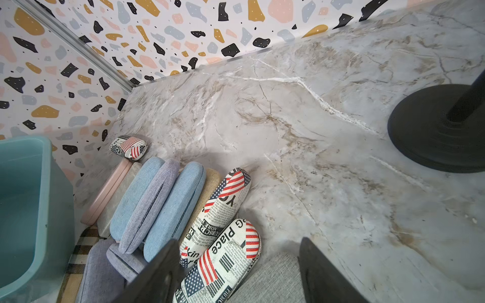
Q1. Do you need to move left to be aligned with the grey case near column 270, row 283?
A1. No.

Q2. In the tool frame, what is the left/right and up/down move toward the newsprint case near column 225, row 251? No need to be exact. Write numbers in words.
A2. Left: one inch, down: five inches.

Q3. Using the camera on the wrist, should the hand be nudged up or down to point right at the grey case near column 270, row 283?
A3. Down.

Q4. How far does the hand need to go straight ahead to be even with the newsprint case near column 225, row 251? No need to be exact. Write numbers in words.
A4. Four inches.

